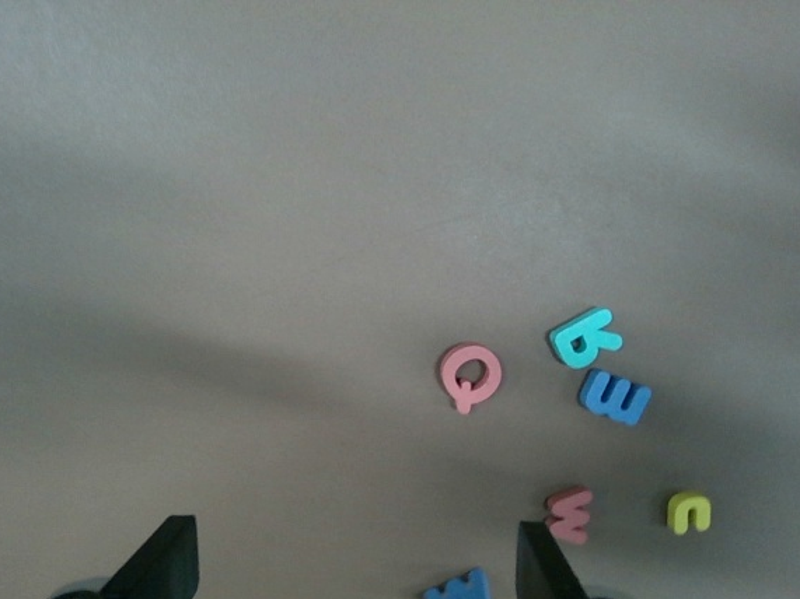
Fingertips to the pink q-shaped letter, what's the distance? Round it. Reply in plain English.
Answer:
The gap between the jaw tips and the pink q-shaped letter is about 6 inches.
